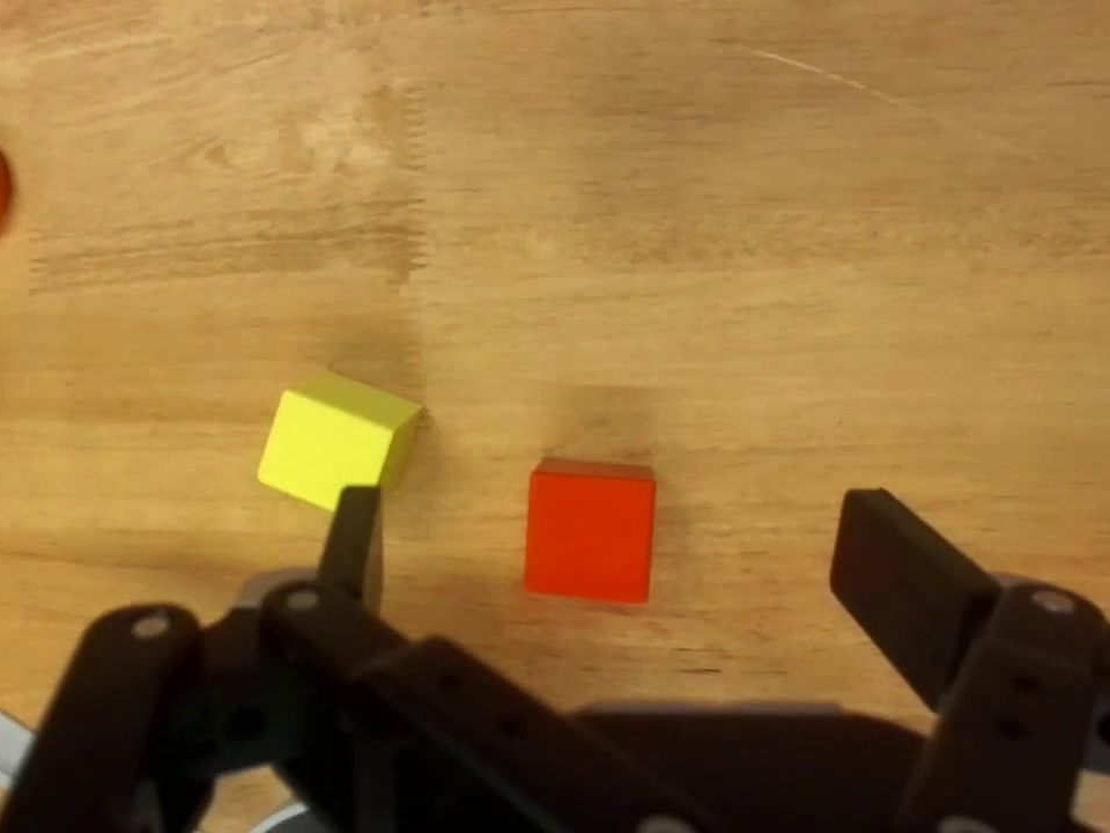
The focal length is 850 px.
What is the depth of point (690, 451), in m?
0.24
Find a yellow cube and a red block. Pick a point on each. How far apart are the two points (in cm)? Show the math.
Yellow cube: pixel (345, 424), depth ~ 23.3 cm
Red block: pixel (591, 499), depth ~ 21.9 cm
Difference in the image plane ~ 6.8 cm
Depth difference = 23.3 - 21.9 = 1.4 cm
Straight-line distance = sqrt(difference in the image plane**2 + depth difference**2) = sqrt(6.8**2 + 1.4**2) = 6.9 cm
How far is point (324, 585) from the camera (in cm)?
11.9
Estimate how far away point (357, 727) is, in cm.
9.5
